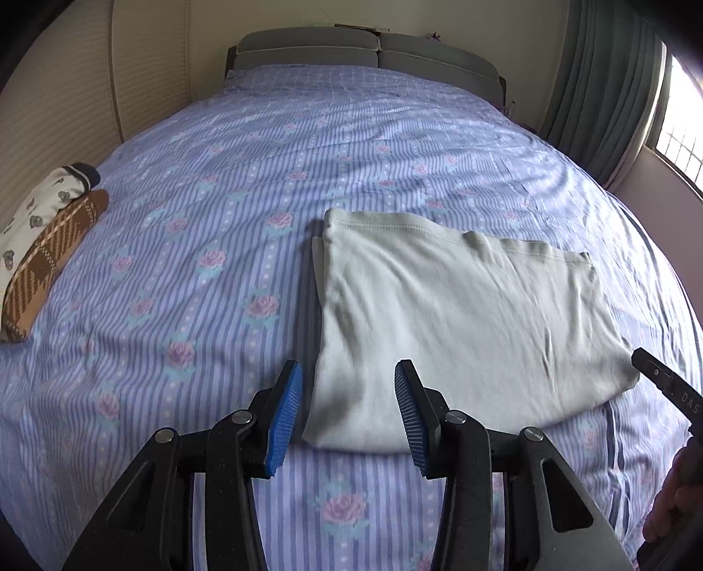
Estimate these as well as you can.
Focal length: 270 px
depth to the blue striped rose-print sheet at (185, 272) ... 190 mm
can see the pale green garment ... yes
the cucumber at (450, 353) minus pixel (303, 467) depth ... not in the image
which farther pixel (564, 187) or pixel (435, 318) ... pixel (564, 187)
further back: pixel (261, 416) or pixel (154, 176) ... pixel (154, 176)
